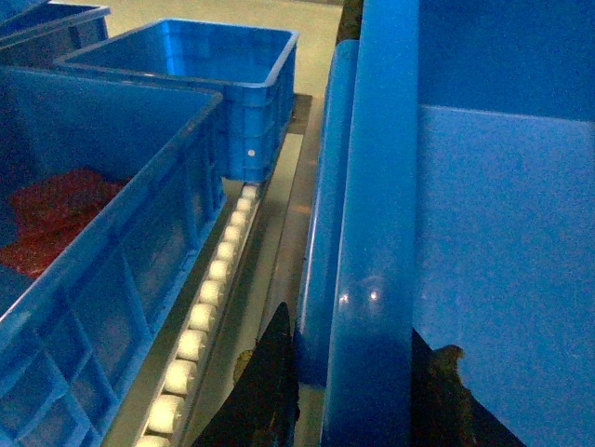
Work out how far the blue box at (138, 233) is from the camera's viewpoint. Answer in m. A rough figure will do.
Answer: 0.33 meters
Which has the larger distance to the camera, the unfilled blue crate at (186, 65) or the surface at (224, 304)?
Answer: the unfilled blue crate at (186, 65)
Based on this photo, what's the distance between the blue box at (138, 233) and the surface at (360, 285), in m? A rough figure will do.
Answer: 0.30 meters
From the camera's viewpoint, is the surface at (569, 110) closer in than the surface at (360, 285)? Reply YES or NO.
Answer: NO
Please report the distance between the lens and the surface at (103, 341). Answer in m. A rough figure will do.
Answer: 0.29 meters
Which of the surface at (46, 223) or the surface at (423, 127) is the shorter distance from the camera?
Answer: the surface at (423, 127)
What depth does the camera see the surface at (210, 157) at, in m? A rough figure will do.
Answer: 0.50 meters
